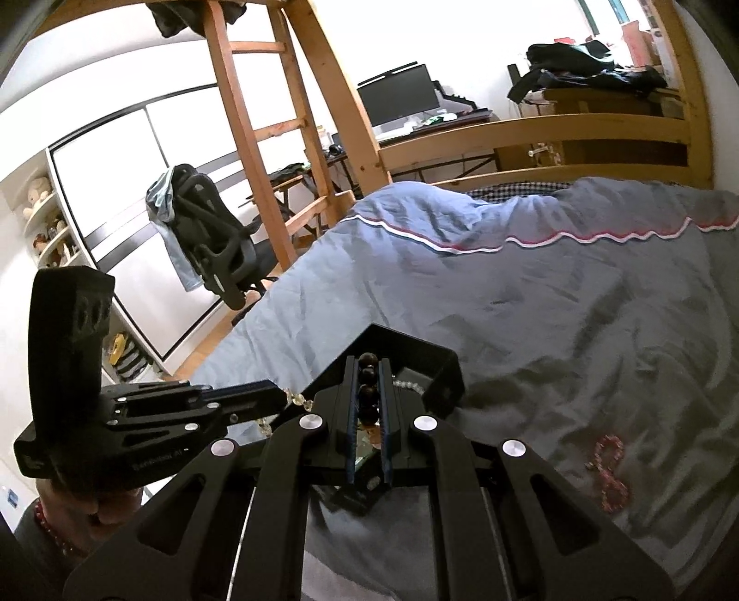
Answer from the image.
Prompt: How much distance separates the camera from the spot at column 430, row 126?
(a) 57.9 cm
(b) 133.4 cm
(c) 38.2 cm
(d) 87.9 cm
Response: b

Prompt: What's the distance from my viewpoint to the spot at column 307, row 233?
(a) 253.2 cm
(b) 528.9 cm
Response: a

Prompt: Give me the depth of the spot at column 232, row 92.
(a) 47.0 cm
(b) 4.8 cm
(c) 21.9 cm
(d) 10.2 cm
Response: a

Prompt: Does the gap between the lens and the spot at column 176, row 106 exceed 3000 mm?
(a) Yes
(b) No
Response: b

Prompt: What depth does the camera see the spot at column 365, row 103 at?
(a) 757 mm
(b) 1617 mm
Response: b

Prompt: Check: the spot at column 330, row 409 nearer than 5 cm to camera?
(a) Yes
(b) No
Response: b

